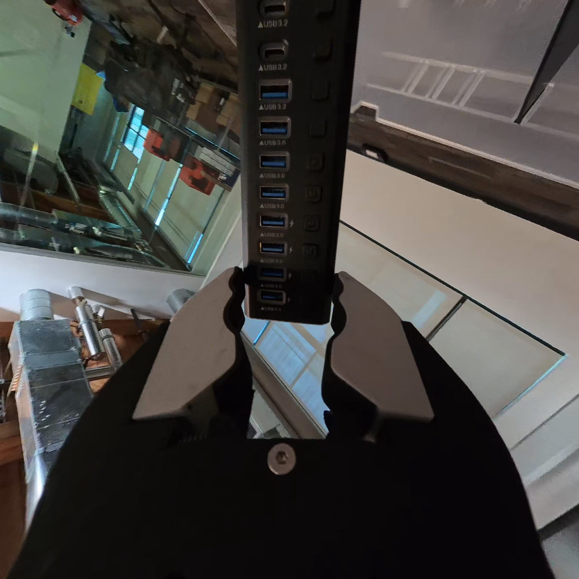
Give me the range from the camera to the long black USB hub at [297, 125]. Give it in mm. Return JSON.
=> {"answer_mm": 106}
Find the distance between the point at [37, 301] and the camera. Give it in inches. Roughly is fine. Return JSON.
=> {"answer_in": 85}
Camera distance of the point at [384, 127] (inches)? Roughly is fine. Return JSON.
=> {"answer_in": 79}
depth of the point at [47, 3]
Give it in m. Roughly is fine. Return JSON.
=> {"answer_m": 3.92}
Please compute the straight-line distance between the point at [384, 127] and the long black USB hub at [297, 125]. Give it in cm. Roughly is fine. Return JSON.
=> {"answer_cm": 241}
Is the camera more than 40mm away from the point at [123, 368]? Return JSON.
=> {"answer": true}
